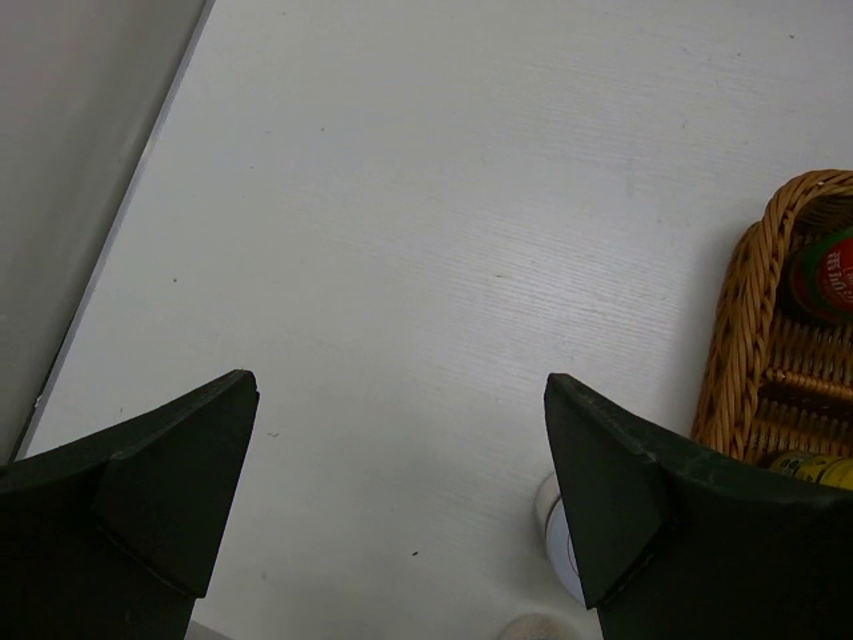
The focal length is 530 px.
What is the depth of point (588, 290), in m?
0.358
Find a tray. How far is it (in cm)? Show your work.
Position in the image: (737, 320)
Opposite edges: (773, 196), (773, 451)
Span in the image = 451 - 196 = 255 px
Actual span ≈ 15.4 cm
Depth = focal length * actual span / span in the image = 530 * 15.4 / 255 = 32.0 cm
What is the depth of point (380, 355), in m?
0.371
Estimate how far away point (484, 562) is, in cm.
33.7
